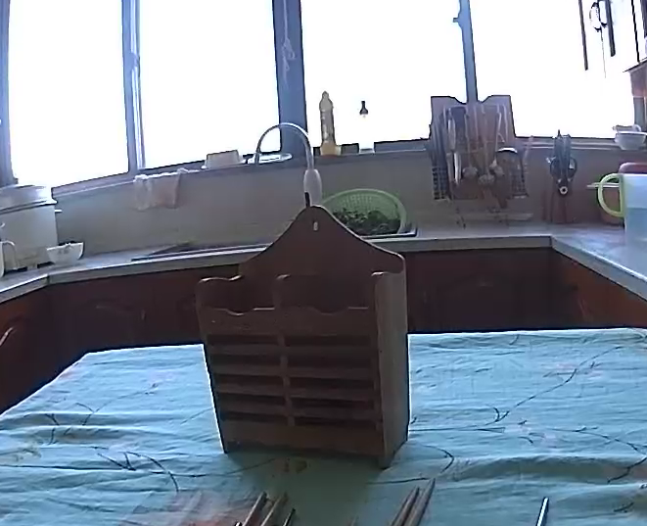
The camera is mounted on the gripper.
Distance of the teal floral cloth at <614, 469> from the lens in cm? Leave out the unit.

34

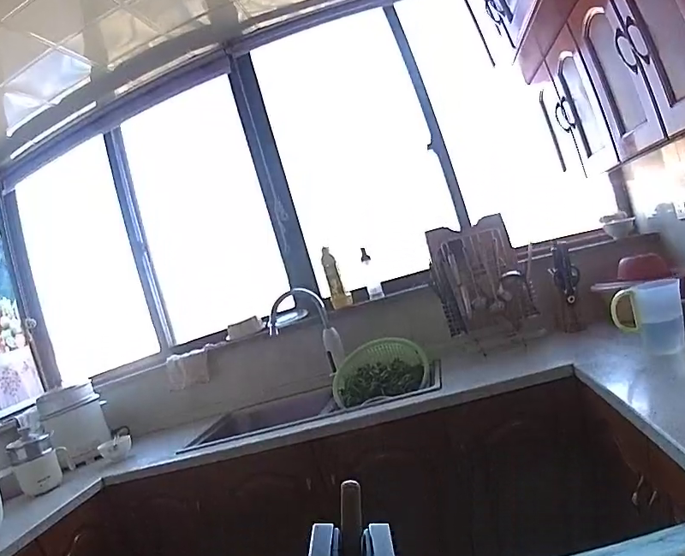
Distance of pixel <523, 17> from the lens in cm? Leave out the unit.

133

